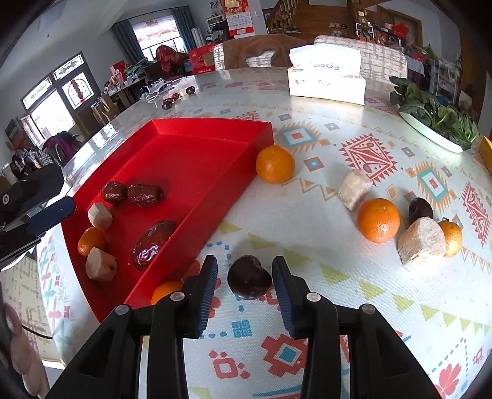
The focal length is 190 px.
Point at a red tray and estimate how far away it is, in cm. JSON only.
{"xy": [197, 129], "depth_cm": 24.4}
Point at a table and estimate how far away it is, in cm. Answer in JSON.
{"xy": [307, 221], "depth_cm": 14.6}
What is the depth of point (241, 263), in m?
0.112
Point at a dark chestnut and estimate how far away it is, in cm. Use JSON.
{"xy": [250, 281], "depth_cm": 10.5}
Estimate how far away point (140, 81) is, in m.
2.587
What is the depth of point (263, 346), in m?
0.098
